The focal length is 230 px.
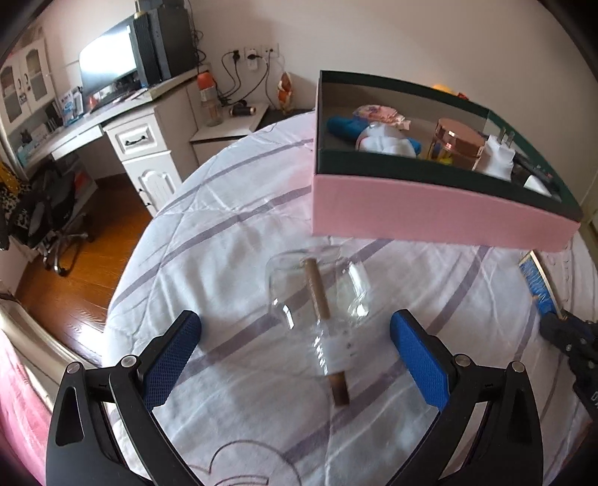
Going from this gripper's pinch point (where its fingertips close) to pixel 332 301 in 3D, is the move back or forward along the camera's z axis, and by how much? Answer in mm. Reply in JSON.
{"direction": "back", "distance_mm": 18}

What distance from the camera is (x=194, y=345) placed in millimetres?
94

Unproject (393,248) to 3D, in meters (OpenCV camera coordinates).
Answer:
(0.061, 0.001, 0.131)

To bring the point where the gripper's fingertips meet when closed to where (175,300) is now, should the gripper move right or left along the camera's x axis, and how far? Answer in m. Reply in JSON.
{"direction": "left", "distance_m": 0.064}

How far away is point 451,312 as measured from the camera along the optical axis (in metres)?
0.102

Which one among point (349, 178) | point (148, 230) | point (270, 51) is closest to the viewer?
point (349, 178)

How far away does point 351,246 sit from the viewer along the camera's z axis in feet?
0.438

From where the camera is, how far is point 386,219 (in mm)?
124

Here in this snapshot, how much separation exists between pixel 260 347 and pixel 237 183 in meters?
0.124

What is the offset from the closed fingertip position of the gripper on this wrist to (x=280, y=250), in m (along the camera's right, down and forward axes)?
(-0.008, -0.032, 0.002)

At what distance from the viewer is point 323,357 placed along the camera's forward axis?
87 millimetres

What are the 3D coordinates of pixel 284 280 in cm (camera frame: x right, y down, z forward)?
(-0.5, 1.8, 12.0)

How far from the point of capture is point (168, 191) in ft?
2.940

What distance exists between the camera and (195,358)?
3.69 inches

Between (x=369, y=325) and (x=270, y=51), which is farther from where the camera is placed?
(x=270, y=51)

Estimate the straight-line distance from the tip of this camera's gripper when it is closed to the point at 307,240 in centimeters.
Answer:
3.9

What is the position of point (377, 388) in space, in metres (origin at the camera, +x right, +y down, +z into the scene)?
(0.038, 0.064, 0.084)

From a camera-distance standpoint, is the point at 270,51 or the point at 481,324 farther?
the point at 270,51

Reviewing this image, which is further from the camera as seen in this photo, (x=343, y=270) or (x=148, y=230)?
(x=148, y=230)

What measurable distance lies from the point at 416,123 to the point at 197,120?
96.1 cm

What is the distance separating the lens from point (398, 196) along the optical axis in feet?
0.359

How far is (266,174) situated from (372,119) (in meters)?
0.121

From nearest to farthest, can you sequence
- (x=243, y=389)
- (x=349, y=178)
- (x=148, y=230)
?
1. (x=243, y=389)
2. (x=349, y=178)
3. (x=148, y=230)

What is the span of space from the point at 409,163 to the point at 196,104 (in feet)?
3.442

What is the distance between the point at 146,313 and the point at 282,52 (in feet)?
3.915

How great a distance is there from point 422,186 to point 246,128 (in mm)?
912

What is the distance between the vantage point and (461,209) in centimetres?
10.8
